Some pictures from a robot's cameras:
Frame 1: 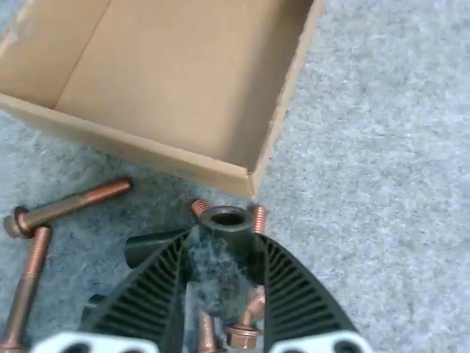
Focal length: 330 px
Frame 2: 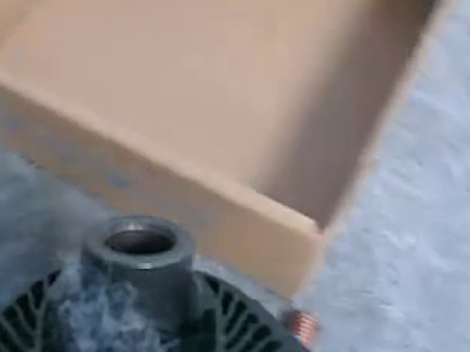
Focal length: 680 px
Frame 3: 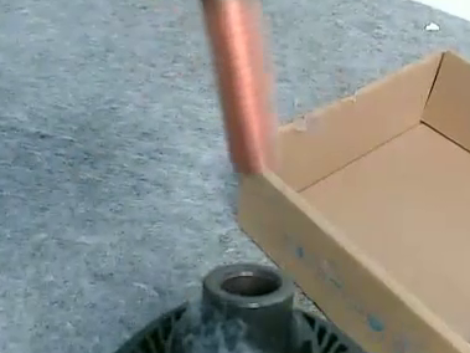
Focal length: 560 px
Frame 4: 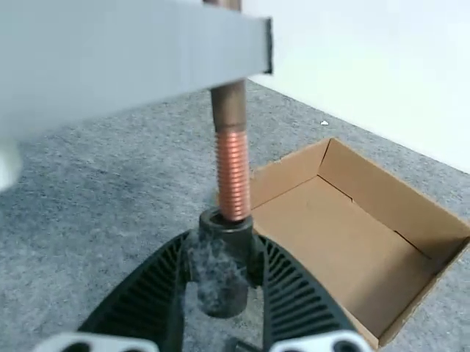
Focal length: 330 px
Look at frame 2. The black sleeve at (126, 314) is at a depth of 10.5 cm.
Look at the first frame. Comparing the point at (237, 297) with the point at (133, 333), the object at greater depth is the point at (237, 297).
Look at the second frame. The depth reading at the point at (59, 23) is 27.4 cm.
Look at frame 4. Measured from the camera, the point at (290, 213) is 32.2 cm away.
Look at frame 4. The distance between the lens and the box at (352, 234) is 31.3 cm.
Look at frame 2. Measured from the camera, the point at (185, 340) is 11.2 cm away.
